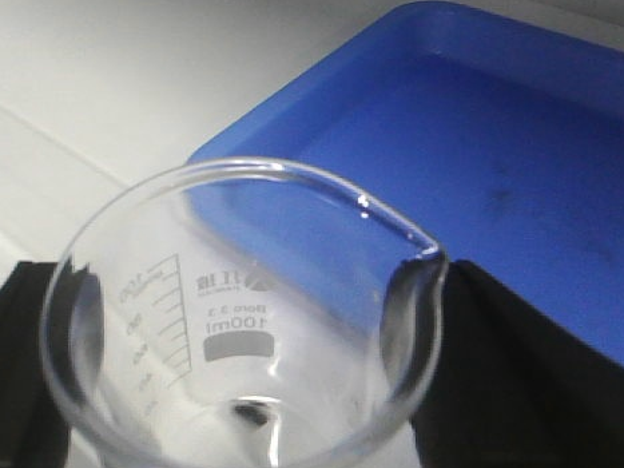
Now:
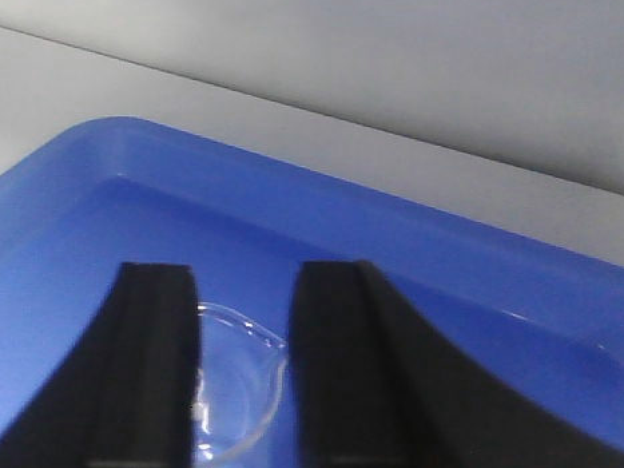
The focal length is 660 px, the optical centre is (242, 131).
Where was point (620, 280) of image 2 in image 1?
out of view
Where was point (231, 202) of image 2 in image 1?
[541, 84]
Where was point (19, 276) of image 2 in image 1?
[368, 119]
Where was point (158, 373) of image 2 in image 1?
on the gripper
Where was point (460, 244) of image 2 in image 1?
out of view
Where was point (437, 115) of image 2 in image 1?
out of view
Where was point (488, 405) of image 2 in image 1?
on the gripper
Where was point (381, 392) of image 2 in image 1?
on the gripper
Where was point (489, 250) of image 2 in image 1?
out of view
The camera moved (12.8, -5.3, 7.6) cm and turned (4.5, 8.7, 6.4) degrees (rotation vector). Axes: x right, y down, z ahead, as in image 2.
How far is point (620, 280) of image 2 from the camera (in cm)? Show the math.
Match in image 1: out of view, so can't triangulate
Depth ≈ 29.4 cm
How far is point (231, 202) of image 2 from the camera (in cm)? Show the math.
Match in image 1: (541, 84)
Lens distortion: small
Without the rotation = (541, 84) rotated by (-4.5, -8.7, -6.4) degrees = (423, 111)
Shift in x = 423 - 231 = 192 px
Pixels from centre = 423 - 242 = 181 px
Depth = (focal length × move right - pixels from centre × move ahead) / shift = (660 × 12.8 - 181 × 7.6) / 192 = (8448 - 1375.6) / 192 = 7072.4 / 192 = 36.8 cm
